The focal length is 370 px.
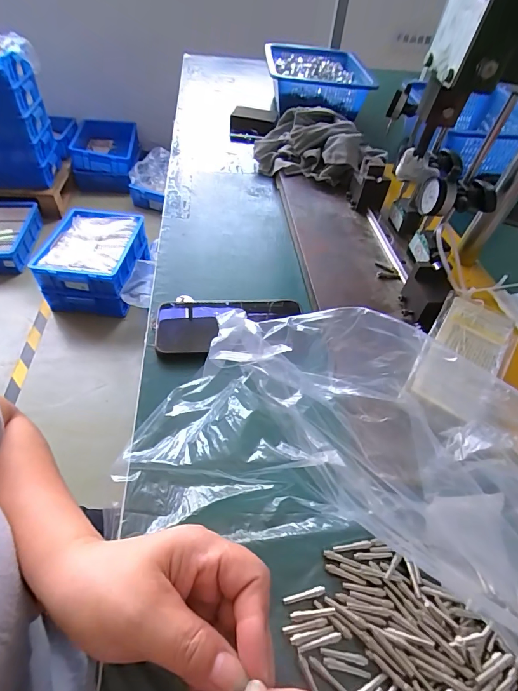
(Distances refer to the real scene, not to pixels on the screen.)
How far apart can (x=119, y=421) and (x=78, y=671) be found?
91.0cm

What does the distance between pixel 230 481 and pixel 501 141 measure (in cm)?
64.9

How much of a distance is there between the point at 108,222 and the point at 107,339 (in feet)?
1.647

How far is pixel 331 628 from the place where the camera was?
0.236 meters

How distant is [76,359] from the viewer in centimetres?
131.3

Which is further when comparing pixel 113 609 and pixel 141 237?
pixel 141 237

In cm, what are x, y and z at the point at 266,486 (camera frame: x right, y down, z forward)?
(0.6, 11.0, 28.5)

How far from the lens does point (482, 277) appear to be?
0.486m

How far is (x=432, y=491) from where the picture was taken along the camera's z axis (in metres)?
0.274

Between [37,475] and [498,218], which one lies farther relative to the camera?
[498,218]

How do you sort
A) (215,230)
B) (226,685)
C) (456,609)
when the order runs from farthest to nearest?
(215,230) → (456,609) → (226,685)

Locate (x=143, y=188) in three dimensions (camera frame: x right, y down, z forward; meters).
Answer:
(-0.631, -0.860, 2.000)

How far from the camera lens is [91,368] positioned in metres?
1.279

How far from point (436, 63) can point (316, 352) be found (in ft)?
0.970

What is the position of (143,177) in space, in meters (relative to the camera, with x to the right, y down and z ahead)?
(-0.639, -0.926, 2.015)

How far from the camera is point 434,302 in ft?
1.241

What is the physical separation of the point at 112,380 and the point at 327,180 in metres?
0.976

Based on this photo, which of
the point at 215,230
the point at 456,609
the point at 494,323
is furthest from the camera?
the point at 215,230

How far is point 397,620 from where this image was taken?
24.1cm

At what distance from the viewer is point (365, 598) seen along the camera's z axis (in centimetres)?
24.9

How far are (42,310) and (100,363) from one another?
0.376m

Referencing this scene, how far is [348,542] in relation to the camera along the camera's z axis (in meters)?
0.271

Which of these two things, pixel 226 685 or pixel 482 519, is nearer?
pixel 226 685
